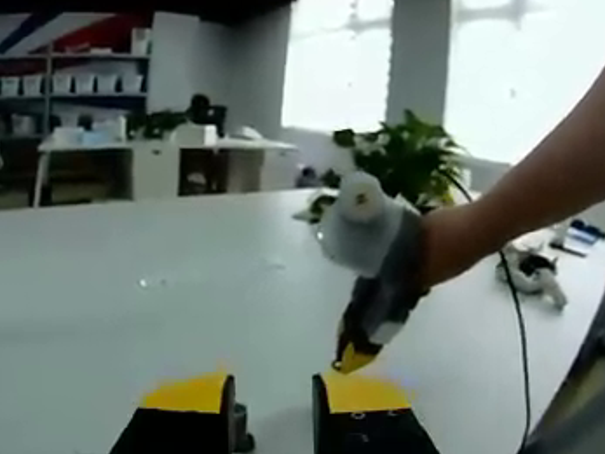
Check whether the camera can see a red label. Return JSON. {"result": false}
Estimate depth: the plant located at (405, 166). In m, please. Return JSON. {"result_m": 1.02}
